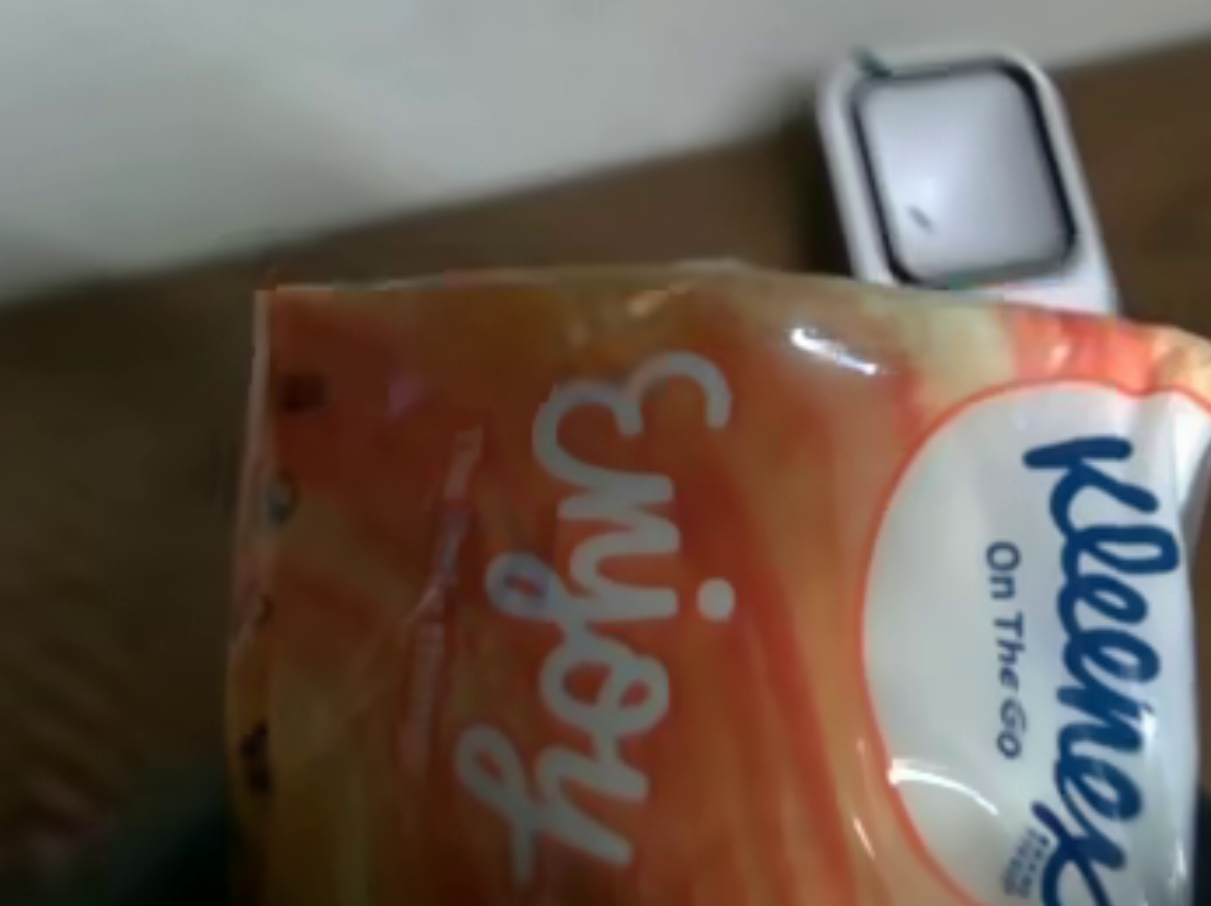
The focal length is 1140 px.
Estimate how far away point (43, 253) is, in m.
0.44
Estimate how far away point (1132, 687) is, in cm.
7.0
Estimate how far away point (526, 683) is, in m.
0.07
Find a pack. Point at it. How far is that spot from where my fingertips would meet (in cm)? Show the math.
Where the fingertips would meet: at (665, 757), depth: about 9.5 cm
Pack: at (705, 620), depth: about 6.9 cm
Forward = object depth - fingertip depth = 6.9 - 9.5 = -2.6 cm
Right of the fingertips: about 0.3 cm
Down from the fingertips: about -1.8 cm
Total distance = sqrt(forward^2 + right^2 + down^2) = sqrt((-2.6)^2 + 0.3^2 + (-1.8)^2) = 3.2 cm
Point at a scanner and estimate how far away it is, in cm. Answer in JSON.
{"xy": [971, 176], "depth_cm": 46.2}
